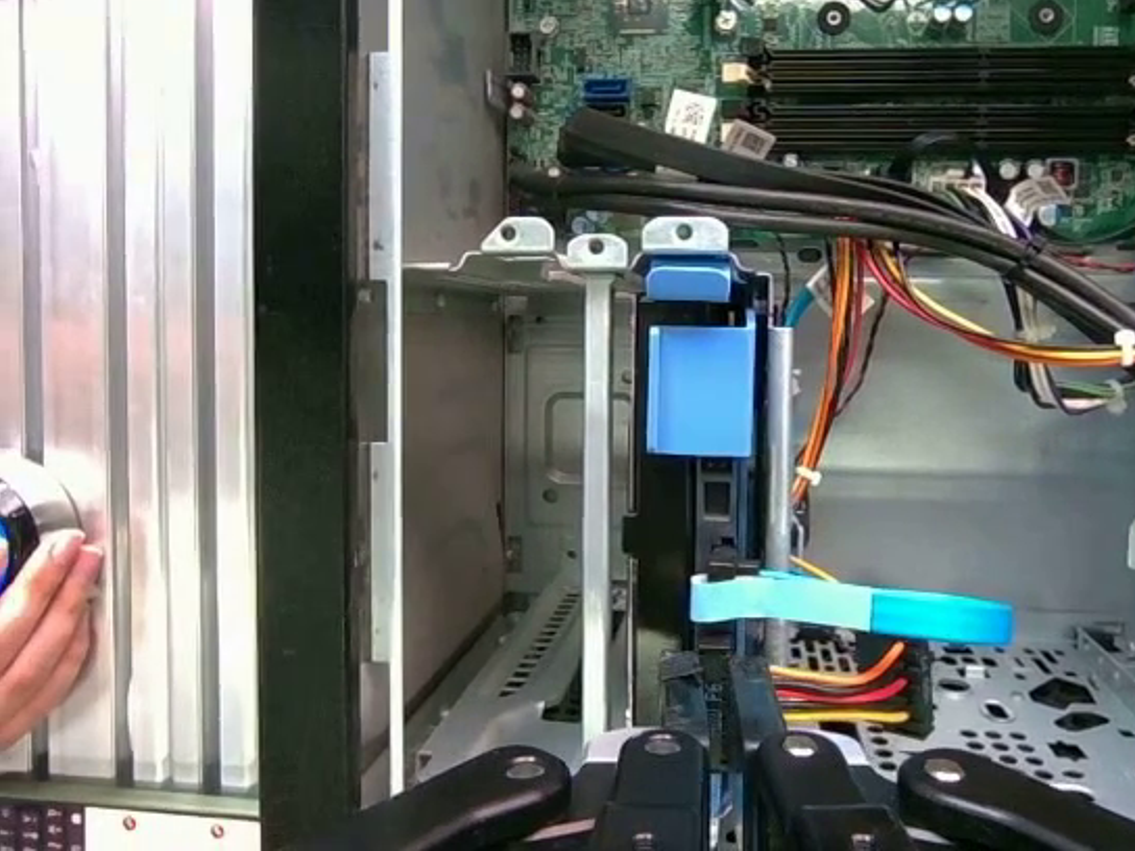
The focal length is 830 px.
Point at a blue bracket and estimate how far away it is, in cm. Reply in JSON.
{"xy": [960, 620], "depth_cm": 16.0}
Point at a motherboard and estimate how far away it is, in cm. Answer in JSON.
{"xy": [904, 11], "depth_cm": 29.7}
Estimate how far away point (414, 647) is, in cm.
22.4
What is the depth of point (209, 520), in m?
0.348
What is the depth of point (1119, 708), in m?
0.259
